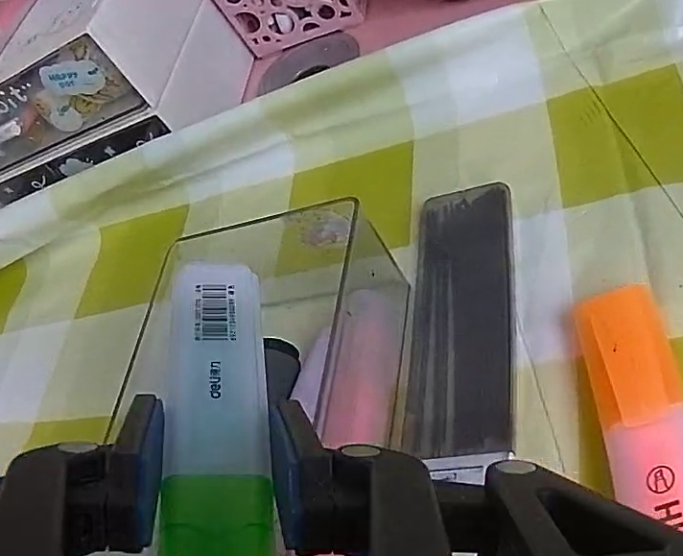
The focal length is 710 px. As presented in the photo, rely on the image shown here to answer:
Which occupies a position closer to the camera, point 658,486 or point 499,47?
point 658,486

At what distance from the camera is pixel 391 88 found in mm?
286

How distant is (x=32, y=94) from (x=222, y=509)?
0.255 meters

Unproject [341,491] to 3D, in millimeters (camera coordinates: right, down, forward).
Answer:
(1, 31, 100)

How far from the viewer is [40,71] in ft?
0.954

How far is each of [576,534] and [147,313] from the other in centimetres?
25.1

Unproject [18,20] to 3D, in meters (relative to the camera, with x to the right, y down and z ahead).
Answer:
(-0.168, -0.138, 0.336)

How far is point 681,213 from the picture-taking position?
8.25 inches

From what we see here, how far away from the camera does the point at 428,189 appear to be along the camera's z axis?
0.891ft

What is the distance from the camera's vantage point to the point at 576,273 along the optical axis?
0.218 metres

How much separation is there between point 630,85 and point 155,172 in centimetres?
20.8

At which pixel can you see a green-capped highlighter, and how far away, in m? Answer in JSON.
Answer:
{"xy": [214, 379], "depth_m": 0.140}

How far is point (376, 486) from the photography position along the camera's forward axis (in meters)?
0.089

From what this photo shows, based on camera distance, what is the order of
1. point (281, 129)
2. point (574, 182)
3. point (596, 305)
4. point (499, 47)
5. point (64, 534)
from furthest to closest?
point (281, 129)
point (499, 47)
point (574, 182)
point (596, 305)
point (64, 534)

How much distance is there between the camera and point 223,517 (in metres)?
0.118

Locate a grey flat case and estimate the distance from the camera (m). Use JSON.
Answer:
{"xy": [459, 322], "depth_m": 0.225}

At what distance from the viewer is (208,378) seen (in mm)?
140

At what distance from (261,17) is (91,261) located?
0.525 feet

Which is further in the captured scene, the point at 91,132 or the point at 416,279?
the point at 91,132
